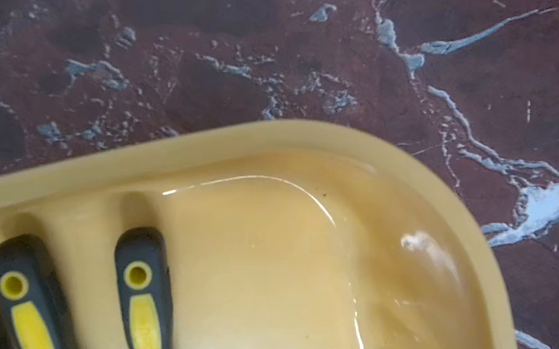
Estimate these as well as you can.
The surface at (417, 215) is how far from the camera?
about 106 mm
Given the surface at (523, 0) and the surface at (377, 214), return the one closer to the camera.
the surface at (377, 214)
Find the depth of the surface at (295, 321).
about 161 mm
Between the surface at (455, 214) and the surface at (225, 95), which is at greater depth?
the surface at (225, 95)
How far away does the surface at (69, 283) sit from the point where this was shot?
about 147 mm
Can you measure the surface at (523, 0) to the surface at (295, 321)?
about 137 mm
Q: distance between the surface at (225, 95) and the surface at (69, 283)?
about 80 mm
